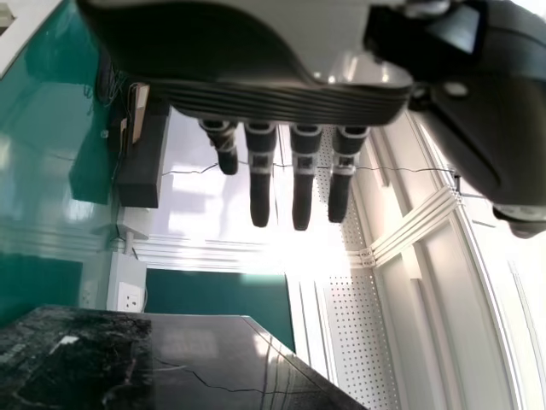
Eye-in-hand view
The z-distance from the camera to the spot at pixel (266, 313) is 102.5 centimetres.
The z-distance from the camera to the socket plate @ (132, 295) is 91.1 centimetres.
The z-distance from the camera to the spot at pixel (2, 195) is 24.4 centimetres.
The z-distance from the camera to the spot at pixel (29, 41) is 25.0 centimetres.
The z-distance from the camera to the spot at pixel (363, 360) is 102.3 centimetres.
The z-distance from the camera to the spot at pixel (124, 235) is 98.2 centimetres.
